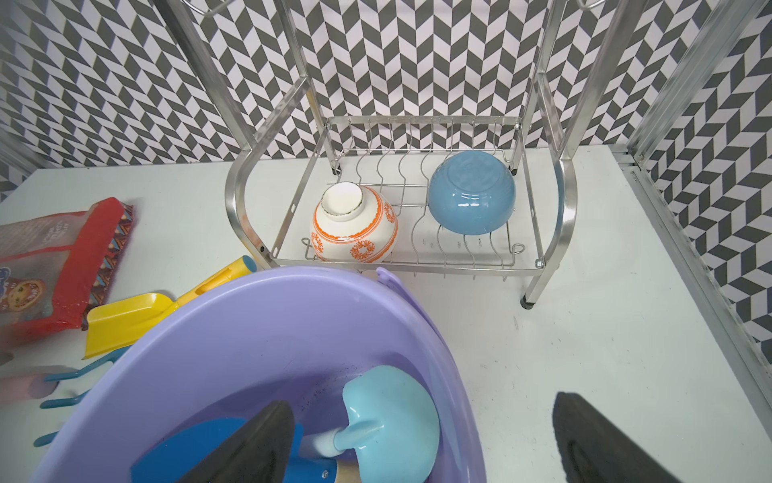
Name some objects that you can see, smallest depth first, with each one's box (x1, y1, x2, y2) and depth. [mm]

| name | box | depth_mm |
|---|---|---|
| purple plastic basin | [32, 267, 485, 483] | 206 |
| white orange patterned bowl | [310, 182, 398, 263] | 294 |
| blue bowl | [428, 151, 515, 235] | 311 |
| yellow toy shovel | [84, 256, 257, 359] | 340 |
| metal dish rack | [154, 0, 645, 309] | 507 |

